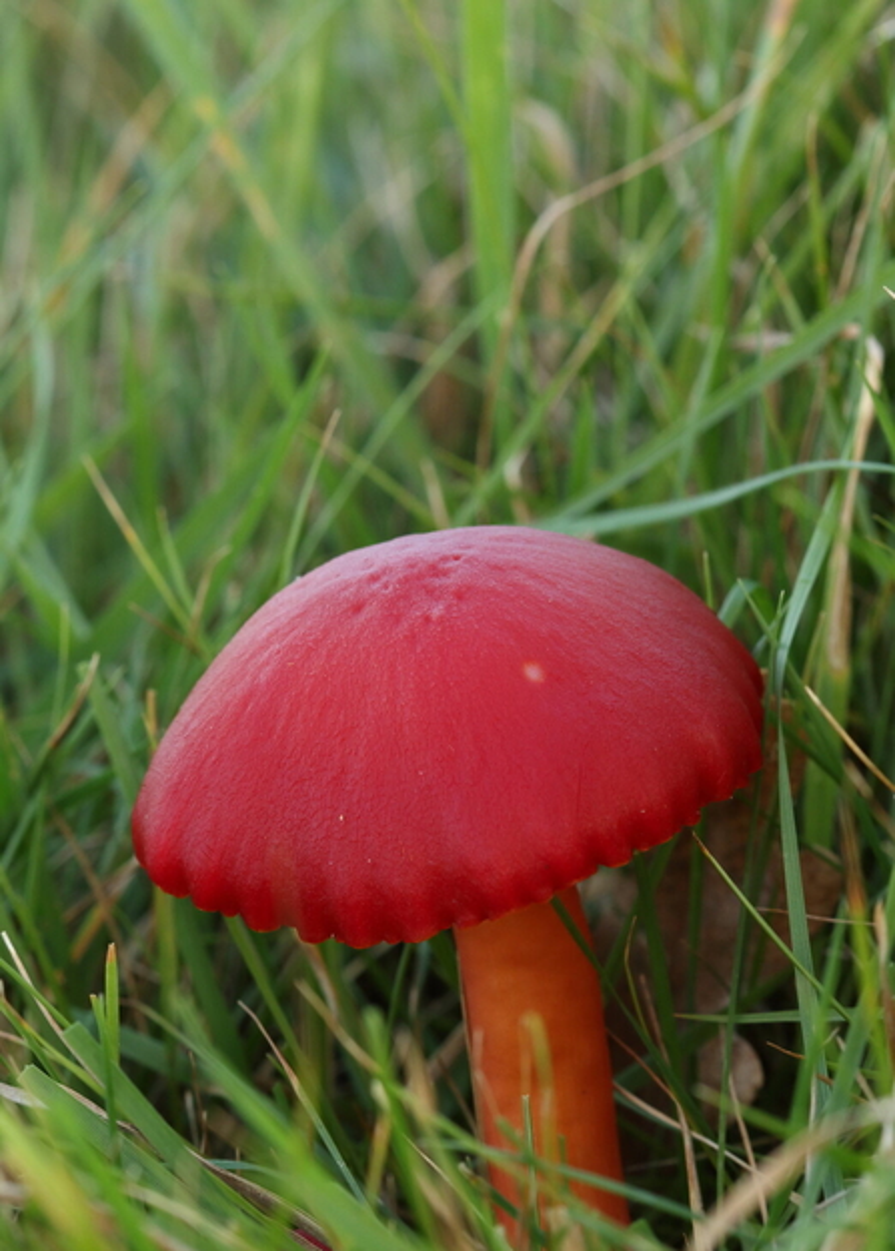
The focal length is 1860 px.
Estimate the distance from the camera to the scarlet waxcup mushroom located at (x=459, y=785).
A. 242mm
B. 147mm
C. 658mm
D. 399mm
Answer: B
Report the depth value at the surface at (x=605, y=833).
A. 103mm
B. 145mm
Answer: B
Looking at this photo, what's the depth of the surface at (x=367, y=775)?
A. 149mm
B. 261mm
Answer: A
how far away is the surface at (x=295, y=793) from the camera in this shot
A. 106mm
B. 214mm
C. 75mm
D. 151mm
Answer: D
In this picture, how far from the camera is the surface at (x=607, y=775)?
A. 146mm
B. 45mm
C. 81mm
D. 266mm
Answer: A
